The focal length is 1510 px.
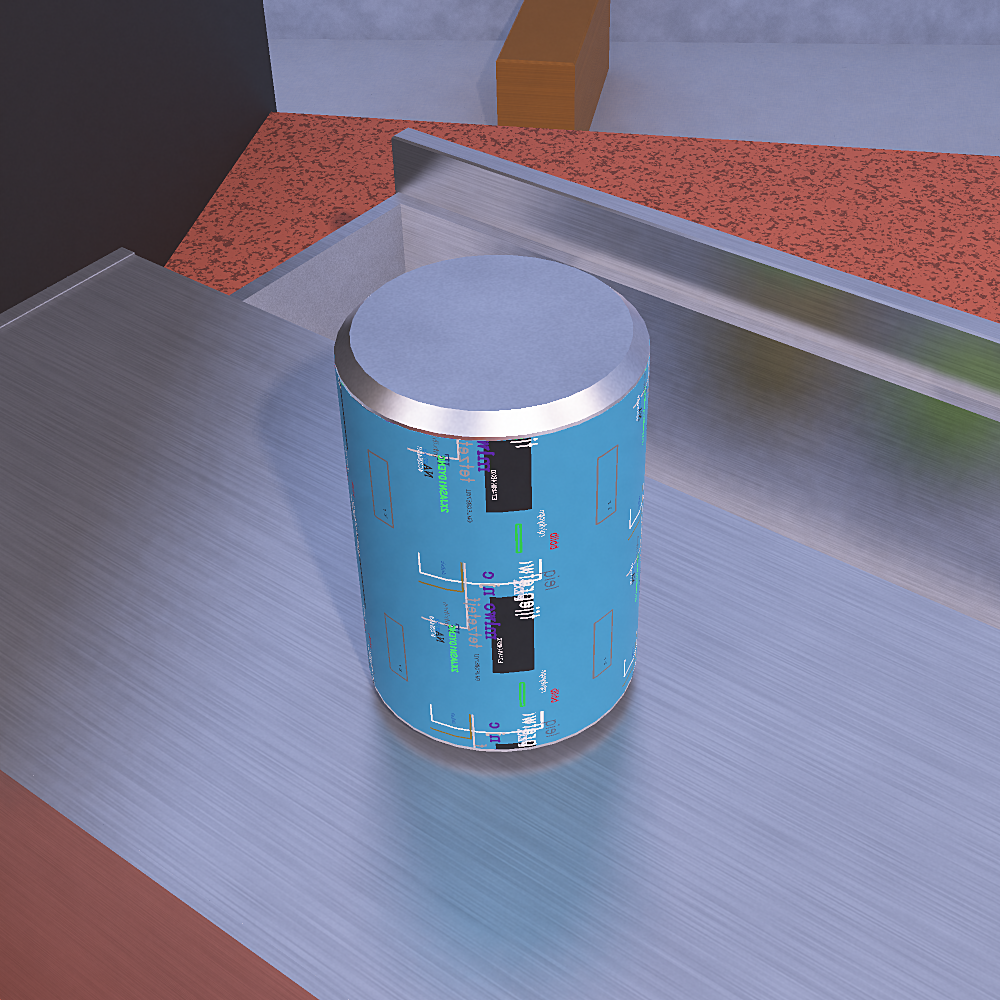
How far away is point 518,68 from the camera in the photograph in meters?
2.56

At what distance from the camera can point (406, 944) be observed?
0.35 metres

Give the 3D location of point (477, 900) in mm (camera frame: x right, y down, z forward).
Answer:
(-5, 95, 361)

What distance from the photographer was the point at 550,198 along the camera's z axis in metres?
0.66

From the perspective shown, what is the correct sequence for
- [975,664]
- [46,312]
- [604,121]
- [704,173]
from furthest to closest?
[604,121], [704,173], [46,312], [975,664]

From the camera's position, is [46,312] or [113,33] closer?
[46,312]

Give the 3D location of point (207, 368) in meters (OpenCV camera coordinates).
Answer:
(-0.104, -0.047, 0.537)

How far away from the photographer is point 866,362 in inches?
23.42

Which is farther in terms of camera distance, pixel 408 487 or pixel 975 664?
pixel 975 664

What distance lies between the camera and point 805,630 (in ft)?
1.41

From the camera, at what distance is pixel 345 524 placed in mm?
469

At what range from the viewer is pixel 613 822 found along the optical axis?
1.239 feet

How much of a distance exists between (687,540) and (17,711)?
19.9 cm

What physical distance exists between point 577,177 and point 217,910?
710mm

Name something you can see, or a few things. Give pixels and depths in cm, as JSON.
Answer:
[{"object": "can", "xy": [497, 495], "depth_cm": 33.6}]

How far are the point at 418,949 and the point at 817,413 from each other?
1.093 feet

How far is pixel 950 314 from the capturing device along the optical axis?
56.9 centimetres

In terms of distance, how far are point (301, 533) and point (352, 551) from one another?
0.061 ft
